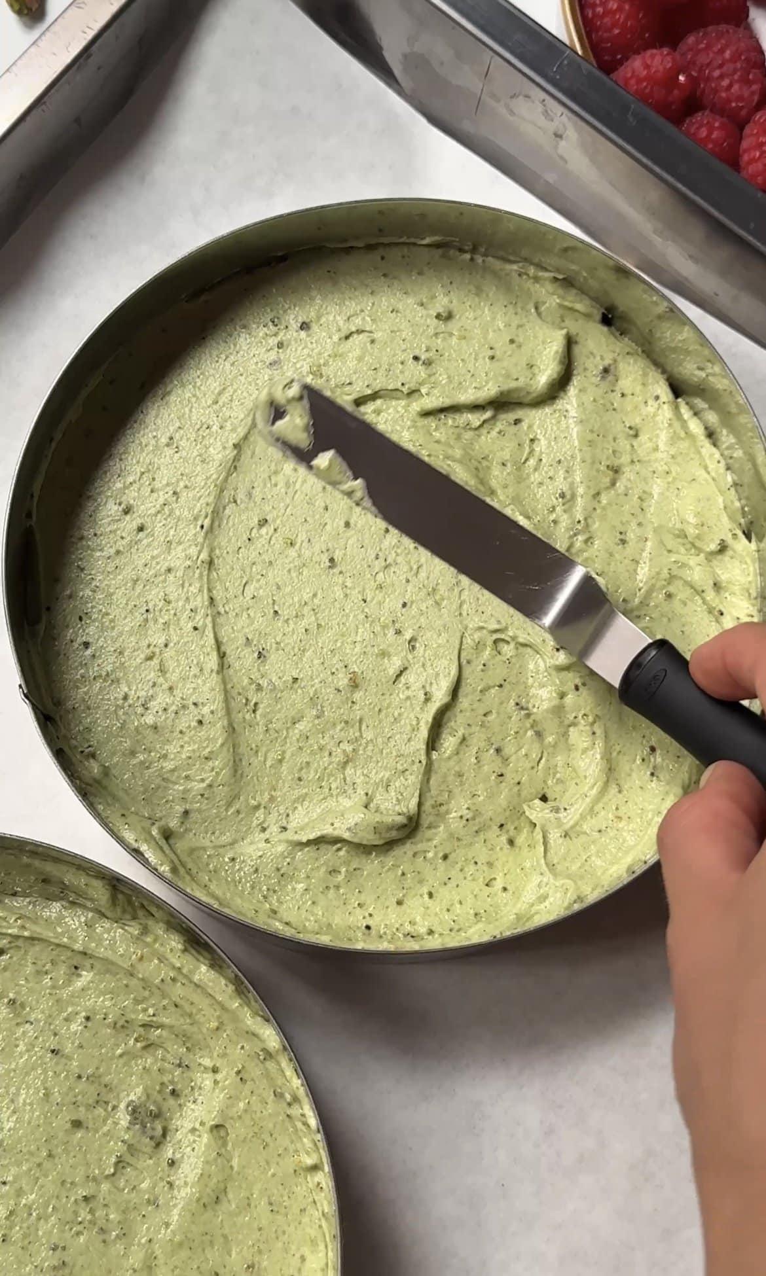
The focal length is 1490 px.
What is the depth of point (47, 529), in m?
0.38
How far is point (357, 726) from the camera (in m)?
0.38
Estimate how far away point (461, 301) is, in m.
0.39
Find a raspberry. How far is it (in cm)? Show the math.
Pixel: (659, 82)
Edges: (628, 60), (689, 106)
Span in pixels = √((689 − 628)² + (106 − 60)²) = 76 px
Real span ≈ 2.1 cm
Distance = focal length × real span ÷ span in pixels = 1490 × 2.1 ÷ 76 = 41.2 cm
